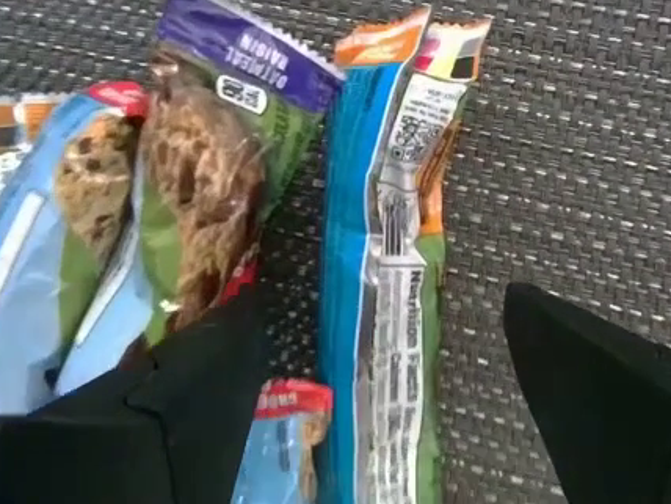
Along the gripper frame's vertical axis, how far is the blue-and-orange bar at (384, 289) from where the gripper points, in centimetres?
up by 0.3 cm
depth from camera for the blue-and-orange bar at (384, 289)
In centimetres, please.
about 11.2 cm
